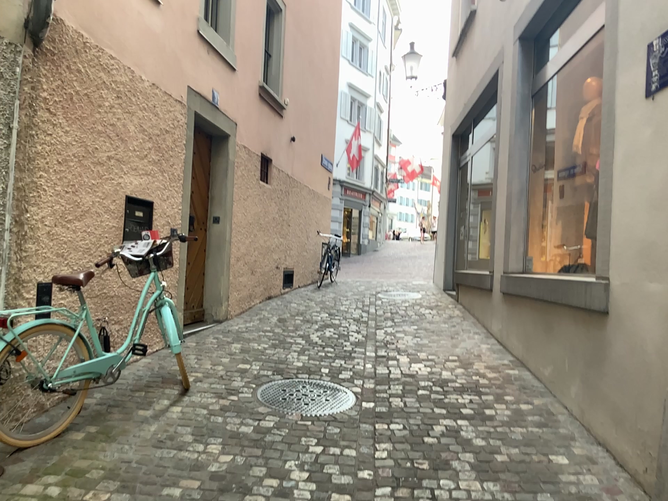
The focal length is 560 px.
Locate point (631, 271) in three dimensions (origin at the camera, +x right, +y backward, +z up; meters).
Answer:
(1.59, -2.91, -0.11)

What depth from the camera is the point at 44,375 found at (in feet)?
9.84

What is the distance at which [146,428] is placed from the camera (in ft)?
10.3

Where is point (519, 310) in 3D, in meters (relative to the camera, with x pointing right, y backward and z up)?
(1.70, -4.95, -0.53)

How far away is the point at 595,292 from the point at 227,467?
232 cm

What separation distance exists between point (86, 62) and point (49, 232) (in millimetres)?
1127

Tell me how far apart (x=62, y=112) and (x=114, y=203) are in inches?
31.9

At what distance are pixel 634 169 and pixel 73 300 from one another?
10.7 ft

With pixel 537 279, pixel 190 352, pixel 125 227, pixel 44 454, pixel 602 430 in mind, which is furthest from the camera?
pixel 190 352

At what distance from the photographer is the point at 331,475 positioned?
273 cm

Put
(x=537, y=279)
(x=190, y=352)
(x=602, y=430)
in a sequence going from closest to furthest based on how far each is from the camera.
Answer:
(x=602, y=430)
(x=537, y=279)
(x=190, y=352)

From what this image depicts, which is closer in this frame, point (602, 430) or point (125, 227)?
point (602, 430)

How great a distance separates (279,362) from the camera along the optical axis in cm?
464

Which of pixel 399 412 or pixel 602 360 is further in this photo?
pixel 399 412

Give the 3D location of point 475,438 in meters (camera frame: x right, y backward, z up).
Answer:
(0.85, -3.22, -1.09)

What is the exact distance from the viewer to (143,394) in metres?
3.65

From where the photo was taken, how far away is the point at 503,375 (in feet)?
14.5

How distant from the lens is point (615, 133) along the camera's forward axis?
3205 millimetres

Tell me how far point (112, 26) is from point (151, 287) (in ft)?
5.99

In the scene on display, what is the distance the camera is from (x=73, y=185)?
3502 millimetres

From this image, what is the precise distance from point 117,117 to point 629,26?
3.31 m

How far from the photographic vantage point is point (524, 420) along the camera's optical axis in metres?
3.48

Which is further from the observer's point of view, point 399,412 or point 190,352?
point 190,352
